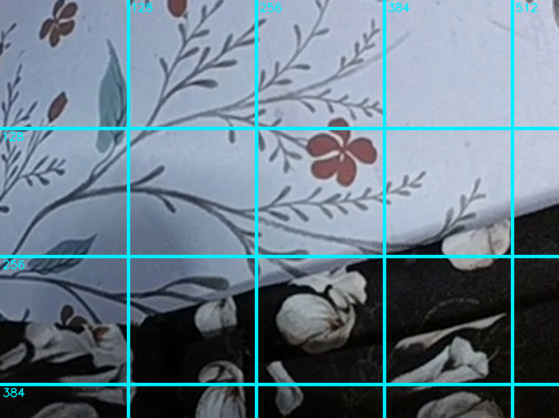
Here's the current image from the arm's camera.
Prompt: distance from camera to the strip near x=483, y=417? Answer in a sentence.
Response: The z-distance from the camera to the strip near x=483, y=417 is 0.086m.

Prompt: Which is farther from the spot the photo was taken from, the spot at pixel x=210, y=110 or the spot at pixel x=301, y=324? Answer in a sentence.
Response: Checking the spot at pixel x=210, y=110 against the spot at pixel x=301, y=324, the farther from the camera turns out to be the spot at pixel x=210, y=110.

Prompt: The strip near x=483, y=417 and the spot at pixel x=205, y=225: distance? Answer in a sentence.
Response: The strip near x=483, y=417 and the spot at pixel x=205, y=225 are 0.074m apart.

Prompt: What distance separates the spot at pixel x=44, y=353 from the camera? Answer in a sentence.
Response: In this image, the depth of the spot at pixel x=44, y=353 is roughly 0.094m.

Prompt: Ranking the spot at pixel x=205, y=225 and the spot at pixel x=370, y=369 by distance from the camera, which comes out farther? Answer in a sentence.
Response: Looking at the spot at pixel x=205, y=225 and the spot at pixel x=370, y=369, the one further back is the spot at pixel x=205, y=225.

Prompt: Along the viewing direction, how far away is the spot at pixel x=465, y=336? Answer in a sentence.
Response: The distance between the lens and the spot at pixel x=465, y=336 is 0.090m.

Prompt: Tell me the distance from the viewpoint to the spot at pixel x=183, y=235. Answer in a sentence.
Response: The spot at pixel x=183, y=235 sits 0.133m from the camera.

